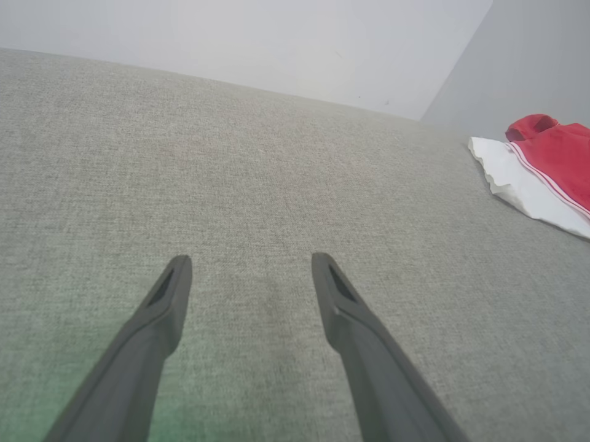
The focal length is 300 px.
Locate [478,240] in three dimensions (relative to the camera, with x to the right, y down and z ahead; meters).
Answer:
(0.128, 0.014, 0.225)

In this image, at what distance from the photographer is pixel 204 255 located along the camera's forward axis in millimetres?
139

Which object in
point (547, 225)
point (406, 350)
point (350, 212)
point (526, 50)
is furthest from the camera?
point (526, 50)

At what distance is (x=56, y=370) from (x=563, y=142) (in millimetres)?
514

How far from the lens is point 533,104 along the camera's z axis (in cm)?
83.3

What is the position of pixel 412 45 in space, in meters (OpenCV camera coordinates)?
(0.214, -0.325, 0.589)

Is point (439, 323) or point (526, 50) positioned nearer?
point (439, 323)

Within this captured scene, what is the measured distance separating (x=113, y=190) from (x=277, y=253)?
0.092m

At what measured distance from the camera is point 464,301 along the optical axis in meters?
0.178

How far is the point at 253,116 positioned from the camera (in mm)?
258

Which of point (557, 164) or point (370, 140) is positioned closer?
point (370, 140)

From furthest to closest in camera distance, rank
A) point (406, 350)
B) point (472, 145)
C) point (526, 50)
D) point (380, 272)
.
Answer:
point (526, 50) → point (472, 145) → point (380, 272) → point (406, 350)

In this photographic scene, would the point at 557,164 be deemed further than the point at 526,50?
No

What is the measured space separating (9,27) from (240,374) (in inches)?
22.21

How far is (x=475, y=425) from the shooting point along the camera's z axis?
13.1cm

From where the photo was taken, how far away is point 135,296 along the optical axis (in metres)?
0.115

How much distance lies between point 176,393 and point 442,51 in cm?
72.5

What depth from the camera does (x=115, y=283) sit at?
0.115 m

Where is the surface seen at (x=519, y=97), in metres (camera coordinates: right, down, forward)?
(0.551, -0.305, 0.806)

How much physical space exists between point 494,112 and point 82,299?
96.7 centimetres

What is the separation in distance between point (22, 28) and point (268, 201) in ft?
1.608

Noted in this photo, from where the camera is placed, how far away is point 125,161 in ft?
0.543

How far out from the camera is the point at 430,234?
0.211 m
